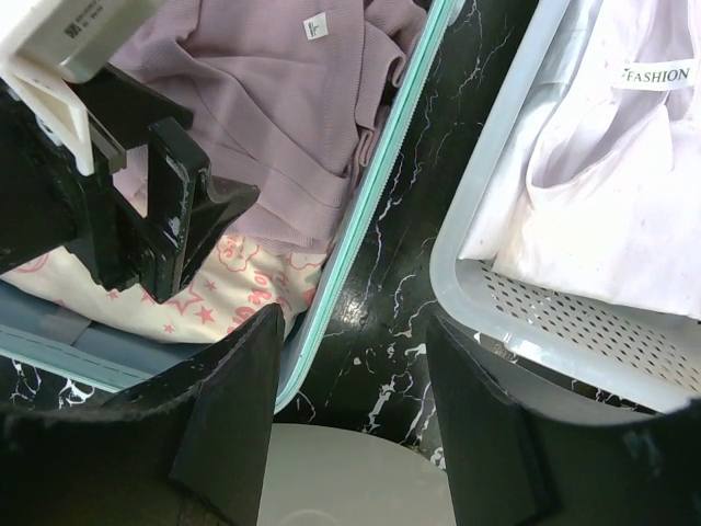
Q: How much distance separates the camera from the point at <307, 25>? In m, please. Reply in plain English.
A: From the viewpoint of this photo, the point at <307, 25> is 0.255 m away.
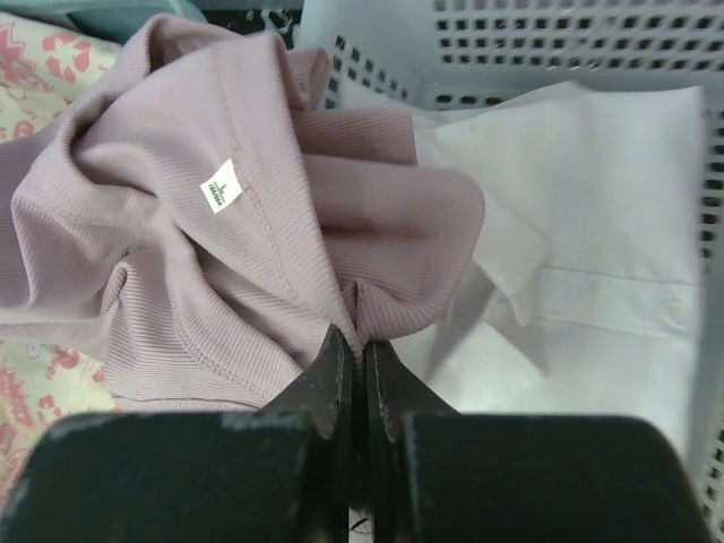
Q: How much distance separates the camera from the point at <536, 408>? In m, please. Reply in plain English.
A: From the viewpoint of this photo, the point at <536, 408> is 0.241 m away.
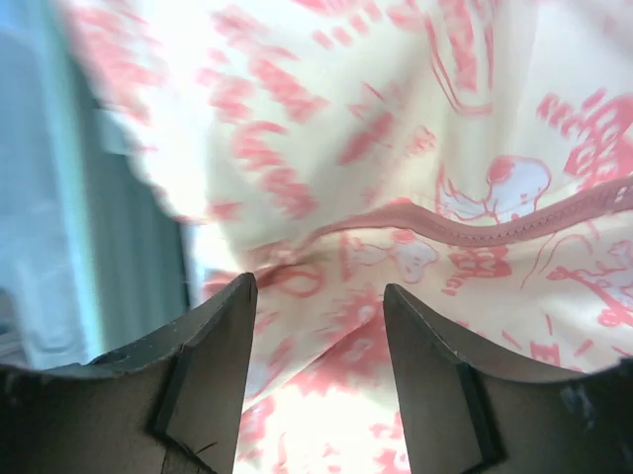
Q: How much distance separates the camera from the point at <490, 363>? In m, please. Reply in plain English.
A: From the viewpoint of this photo, the point at <490, 363> is 0.072 m away.
